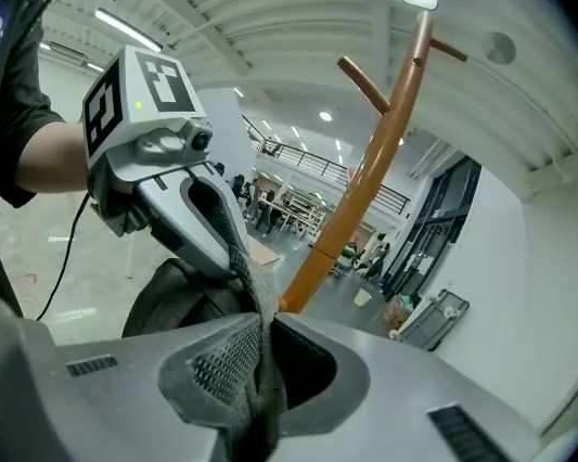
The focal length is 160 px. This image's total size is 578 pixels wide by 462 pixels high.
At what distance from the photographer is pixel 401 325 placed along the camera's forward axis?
227.0cm

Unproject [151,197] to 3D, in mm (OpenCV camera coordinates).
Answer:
(-91, -23, 86)

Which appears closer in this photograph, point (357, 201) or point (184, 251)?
point (184, 251)

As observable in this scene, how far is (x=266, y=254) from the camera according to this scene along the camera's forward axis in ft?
5.068

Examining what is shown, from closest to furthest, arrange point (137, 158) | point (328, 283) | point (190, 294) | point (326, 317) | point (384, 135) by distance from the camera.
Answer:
point (137, 158) < point (190, 294) < point (384, 135) < point (326, 317) < point (328, 283)

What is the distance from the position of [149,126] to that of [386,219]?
6.470 metres

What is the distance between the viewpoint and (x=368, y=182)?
0.169m

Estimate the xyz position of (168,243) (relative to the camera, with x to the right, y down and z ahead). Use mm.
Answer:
(-90, 9, 104)

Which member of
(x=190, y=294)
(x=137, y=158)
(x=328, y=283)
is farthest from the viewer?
(x=328, y=283)

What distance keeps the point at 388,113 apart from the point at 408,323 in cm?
292.4

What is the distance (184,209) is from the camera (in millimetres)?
107

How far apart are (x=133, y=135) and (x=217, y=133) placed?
475.3 cm

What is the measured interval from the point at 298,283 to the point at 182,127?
200mm

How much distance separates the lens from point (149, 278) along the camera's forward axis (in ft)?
4.165

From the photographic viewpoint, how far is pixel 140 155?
3.13 inches

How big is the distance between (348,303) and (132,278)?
3.193 m

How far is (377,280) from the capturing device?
4568 millimetres

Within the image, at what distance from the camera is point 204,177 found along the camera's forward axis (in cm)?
13.9

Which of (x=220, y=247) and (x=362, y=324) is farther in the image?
(x=362, y=324)

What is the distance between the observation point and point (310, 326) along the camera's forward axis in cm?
8.1

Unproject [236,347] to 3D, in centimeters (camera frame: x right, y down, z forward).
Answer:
(-2.6, 6.2, 7.2)

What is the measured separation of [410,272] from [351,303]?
205.5cm

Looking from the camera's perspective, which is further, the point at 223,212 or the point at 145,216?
the point at 223,212
